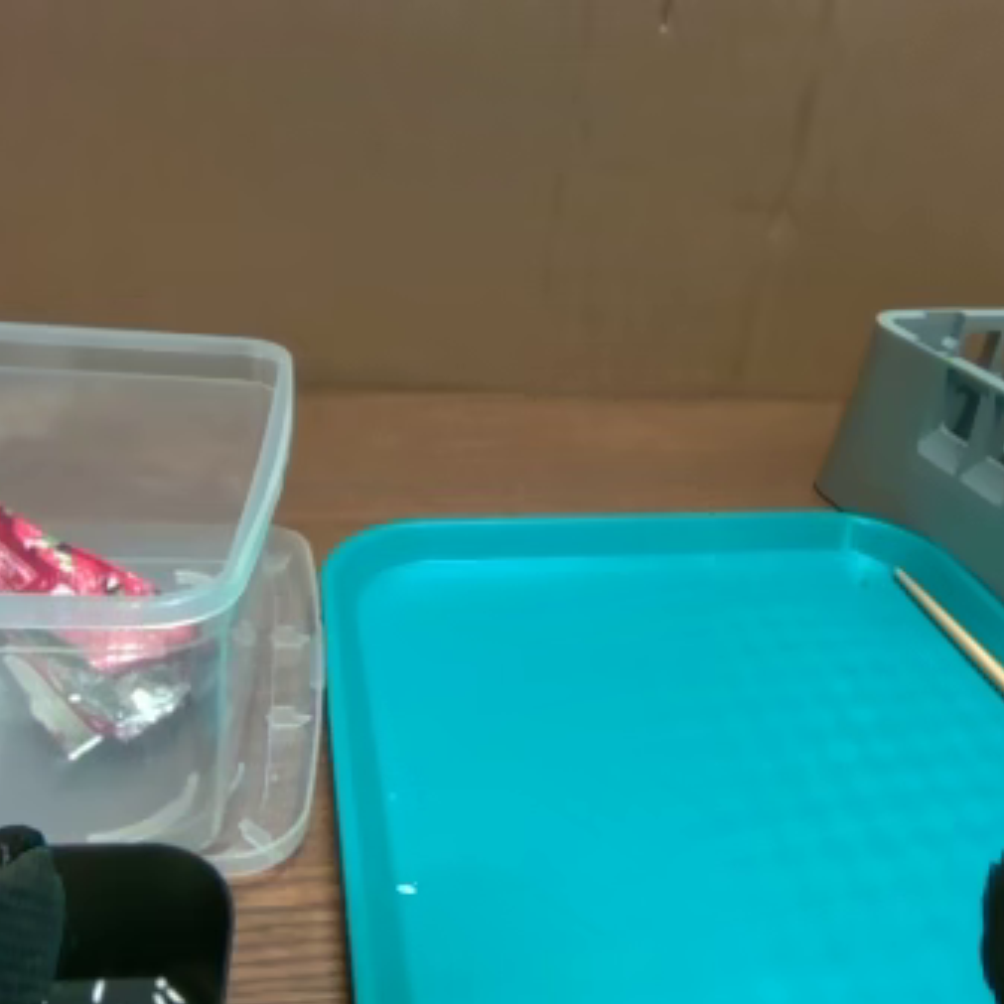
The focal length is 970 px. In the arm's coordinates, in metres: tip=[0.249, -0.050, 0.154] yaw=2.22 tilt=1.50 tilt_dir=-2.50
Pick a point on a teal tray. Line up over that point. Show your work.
Teal tray: at (692, 779)
Where the gripper would land: below the picture
Offset right in the picture ≈ 0.078 m
Offset up in the picture ≈ 0.188 m
Picture right, in the arm's axes = (cos(yaw), sin(yaw)) = (cos(2.22), sin(2.22)) = (-0.605, 0.797)
Picture up, in the arm's axes = (-sin(yaw), cos(yaw)) = (-0.797, -0.605)
Move = offset right × picture right + offset up × picture up = 0.078 × (-0.605, 0.797) + 0.188 × (-0.797, -0.605) = (-0.197, -0.052) m
New position = tip + move = (0.249, -0.050) + (-0.197, -0.052) = (0.052, -0.102) m
Distance to move = √((-0.197)² + (-0.052)²) = 0.204 m
Lined up before moving (within 0.02 m)? 0.204 ≥ 0.02, so no
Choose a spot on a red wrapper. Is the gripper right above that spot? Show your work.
Red wrapper: at (4, 555)
Where the gripper would land: below the picture
Offset right in the picture ≈ -0.181 m
Offset up in the picture ≈ 0.241 m
Picture right, in the arm's axes = (cos(yaw), sin(yaw)) = (cos(2.22), sin(2.22)) = (-0.605, 0.797)
Picture up, in the arm's axes = (-sin(yaw), cos(yaw)) = (-0.797, -0.605)
Move = offset right × picture right + offset up × picture up = -0.181 × (-0.605, 0.797) + 0.241 × (-0.797, -0.605) = (-0.083, -0.290) m
New position = tip + move = (0.249, -0.050) + (-0.083, -0.290) = (0.166, -0.340) m
Distance to move = √((-0.083)² + (-0.290)²) = 0.302 m
Lined up (within 0.02 m)? 0.302 ≥ 0.02, so no
